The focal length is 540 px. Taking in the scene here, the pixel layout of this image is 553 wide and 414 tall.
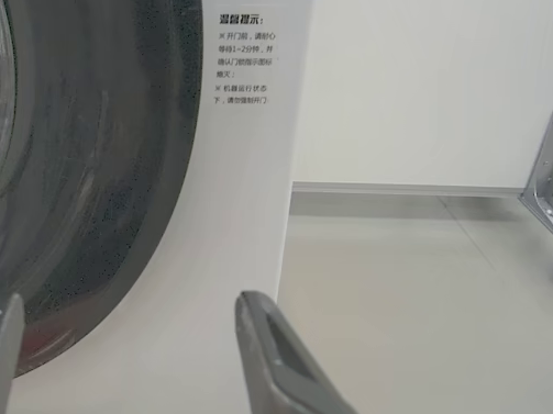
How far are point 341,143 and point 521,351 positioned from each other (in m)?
0.434

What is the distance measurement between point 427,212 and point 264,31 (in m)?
0.929

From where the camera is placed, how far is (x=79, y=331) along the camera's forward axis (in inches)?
13.49

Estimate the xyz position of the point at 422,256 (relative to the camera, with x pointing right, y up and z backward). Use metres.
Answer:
(0.249, -0.091, -1.033)

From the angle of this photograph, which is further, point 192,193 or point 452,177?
point 452,177

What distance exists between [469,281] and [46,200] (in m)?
0.807

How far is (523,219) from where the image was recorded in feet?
3.874

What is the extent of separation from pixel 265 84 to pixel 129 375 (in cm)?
24.3

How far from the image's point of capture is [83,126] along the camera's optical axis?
0.974ft

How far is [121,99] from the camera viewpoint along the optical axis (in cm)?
29.2

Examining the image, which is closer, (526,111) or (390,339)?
(390,339)

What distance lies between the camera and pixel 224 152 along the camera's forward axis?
1.111 ft

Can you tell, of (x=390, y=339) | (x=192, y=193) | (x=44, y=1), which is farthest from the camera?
(x=390, y=339)

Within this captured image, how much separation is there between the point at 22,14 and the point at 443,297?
31.26 inches

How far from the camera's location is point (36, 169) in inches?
12.09

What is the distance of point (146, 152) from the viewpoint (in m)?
0.305

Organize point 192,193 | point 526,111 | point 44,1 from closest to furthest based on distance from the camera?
point 44,1 → point 192,193 → point 526,111

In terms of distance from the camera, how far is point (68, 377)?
401 millimetres

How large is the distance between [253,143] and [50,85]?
122mm

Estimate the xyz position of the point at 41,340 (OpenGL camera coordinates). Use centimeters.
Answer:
(-15.6, -8.8, -33.5)

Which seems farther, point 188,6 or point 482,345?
point 482,345

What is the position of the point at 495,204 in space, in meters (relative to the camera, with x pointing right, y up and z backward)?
(0.430, -0.003, -1.234)

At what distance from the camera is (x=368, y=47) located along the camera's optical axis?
944 millimetres
